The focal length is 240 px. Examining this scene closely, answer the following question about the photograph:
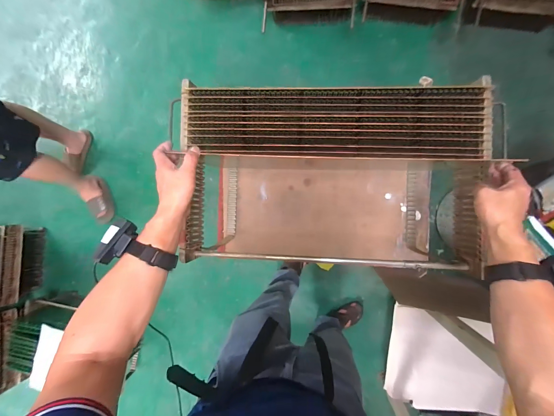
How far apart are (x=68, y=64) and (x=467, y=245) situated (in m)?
2.140

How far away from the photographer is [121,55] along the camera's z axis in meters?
1.405

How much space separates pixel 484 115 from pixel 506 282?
34.1 cm

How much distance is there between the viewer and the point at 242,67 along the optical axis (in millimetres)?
1248

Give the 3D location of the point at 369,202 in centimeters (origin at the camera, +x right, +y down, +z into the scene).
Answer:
(28.0, -1.8, 72.8)

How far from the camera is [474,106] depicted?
0.472m

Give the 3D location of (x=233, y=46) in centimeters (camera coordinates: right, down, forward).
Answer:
(-22.8, -83.9, 125.2)

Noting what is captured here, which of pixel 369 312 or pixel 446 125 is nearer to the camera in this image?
pixel 446 125

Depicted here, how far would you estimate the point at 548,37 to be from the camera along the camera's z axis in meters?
1.054

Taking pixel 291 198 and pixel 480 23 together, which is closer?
pixel 291 198

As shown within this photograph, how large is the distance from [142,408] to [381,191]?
1700mm

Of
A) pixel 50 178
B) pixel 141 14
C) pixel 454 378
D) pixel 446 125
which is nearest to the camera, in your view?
pixel 446 125

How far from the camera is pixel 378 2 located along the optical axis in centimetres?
108.5

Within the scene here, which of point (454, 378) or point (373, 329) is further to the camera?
point (373, 329)

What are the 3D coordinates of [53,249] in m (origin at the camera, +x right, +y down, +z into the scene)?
(-1.331, 0.249, 1.435)

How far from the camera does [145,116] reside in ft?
4.629

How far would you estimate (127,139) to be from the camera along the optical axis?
4.691ft

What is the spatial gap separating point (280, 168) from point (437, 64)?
3.216 ft

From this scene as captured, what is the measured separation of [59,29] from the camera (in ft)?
4.729

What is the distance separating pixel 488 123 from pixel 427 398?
123.5cm

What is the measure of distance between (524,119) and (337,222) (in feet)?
3.931

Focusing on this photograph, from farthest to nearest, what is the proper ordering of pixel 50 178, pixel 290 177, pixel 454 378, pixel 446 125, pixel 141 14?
pixel 141 14 → pixel 50 178 → pixel 454 378 → pixel 290 177 → pixel 446 125

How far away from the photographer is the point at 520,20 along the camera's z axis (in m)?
1.042
